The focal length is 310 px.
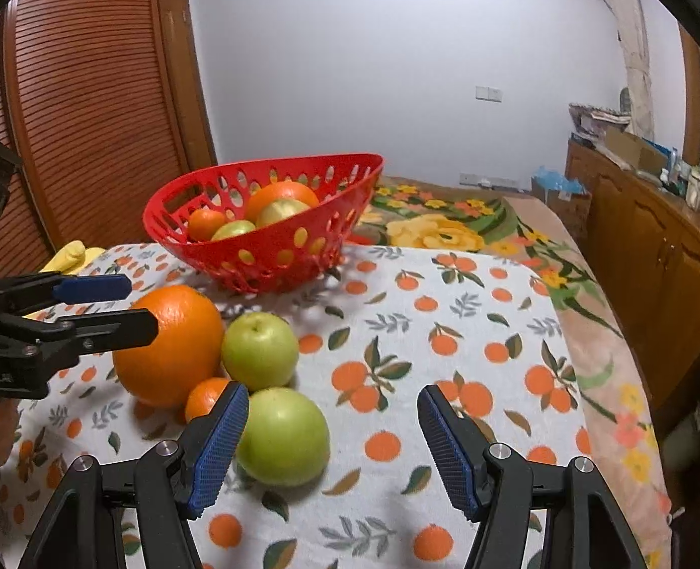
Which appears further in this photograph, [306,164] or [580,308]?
[580,308]

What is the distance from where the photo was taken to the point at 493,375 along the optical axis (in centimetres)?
19.6

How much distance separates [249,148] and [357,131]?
842mm

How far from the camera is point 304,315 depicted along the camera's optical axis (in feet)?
0.863

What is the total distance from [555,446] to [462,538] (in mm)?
82

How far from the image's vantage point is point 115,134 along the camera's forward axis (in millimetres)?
777

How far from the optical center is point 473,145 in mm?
1793

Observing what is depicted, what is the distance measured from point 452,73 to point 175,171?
65.79 inches

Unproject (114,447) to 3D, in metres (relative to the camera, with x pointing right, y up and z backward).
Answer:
(-0.171, -0.117, -0.154)

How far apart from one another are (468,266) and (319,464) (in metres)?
0.245

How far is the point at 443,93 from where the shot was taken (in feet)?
5.348

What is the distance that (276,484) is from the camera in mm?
128

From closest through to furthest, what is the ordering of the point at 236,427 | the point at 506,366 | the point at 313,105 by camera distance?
1. the point at 236,427
2. the point at 506,366
3. the point at 313,105

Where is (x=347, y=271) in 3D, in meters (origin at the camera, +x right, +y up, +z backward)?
(-0.003, 0.013, -0.313)

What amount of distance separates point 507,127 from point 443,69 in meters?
0.550

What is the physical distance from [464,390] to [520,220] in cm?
103.7

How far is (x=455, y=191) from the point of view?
48.72 inches

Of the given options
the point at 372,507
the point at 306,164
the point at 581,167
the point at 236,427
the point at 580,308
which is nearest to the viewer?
the point at 236,427

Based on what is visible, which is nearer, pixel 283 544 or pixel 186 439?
pixel 186 439

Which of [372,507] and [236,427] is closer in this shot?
[236,427]

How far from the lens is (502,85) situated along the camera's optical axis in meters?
1.484

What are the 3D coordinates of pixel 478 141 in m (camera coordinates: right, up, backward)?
(0.854, 0.953, -1.766)

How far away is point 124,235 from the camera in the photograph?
90.6 centimetres
